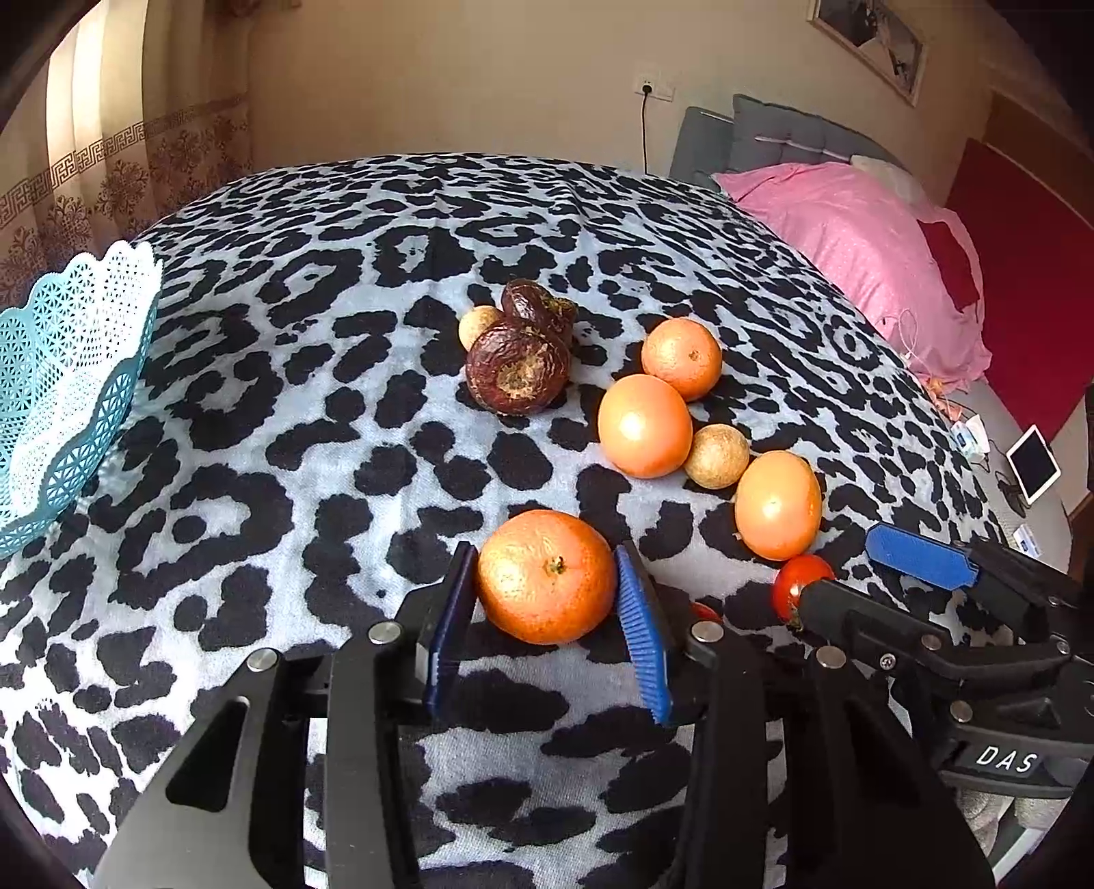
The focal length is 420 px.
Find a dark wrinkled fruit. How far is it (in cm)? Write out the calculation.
Pixel: (518, 365)
Endpoints: (480, 403), (550, 333)
Size in pixels = √((550 − 480)² + (403 − 333)²) = 99 px
True size ≈ 3.9 cm
Depth = focal length × true size / size in pixels = 420 × 3.9 / 99 = 16.5 cm
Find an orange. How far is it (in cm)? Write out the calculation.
Pixel: (545, 569)
Endpoints: (476, 576), (616, 576)
Size in pixels = 616 − 476 = 140 px
True size ≈ 3.7 cm
Depth = focal length × true size / size in pixels = 420 × 3.7 / 140 = 11.1 cm
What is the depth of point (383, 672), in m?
0.07
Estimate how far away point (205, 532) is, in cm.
11.6
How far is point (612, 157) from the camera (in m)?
1.35
